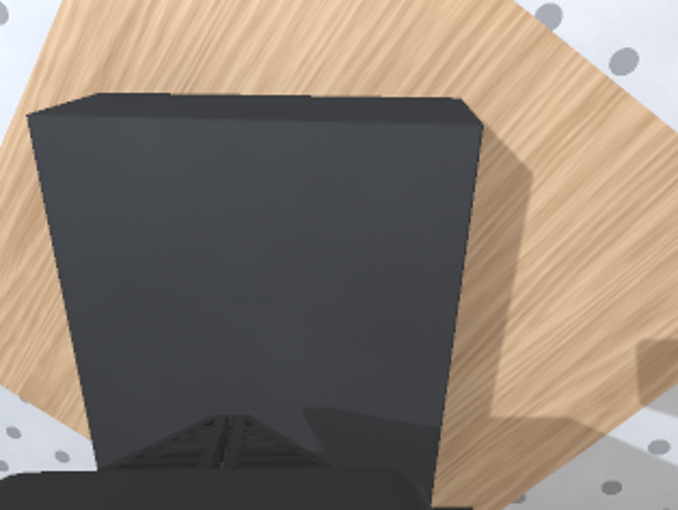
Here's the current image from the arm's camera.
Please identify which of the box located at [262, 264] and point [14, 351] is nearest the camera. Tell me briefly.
Should be the box located at [262, 264].
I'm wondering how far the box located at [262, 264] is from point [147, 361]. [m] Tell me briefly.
Straight line: 0.067 metres.
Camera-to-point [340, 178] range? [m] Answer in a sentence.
That's 0.178 metres.
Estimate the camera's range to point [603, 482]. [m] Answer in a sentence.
The camera is 0.295 metres from point [603, 482].
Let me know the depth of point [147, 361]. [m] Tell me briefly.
Maybe 0.215 metres.
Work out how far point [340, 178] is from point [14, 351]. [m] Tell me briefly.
Just about 0.226 metres.
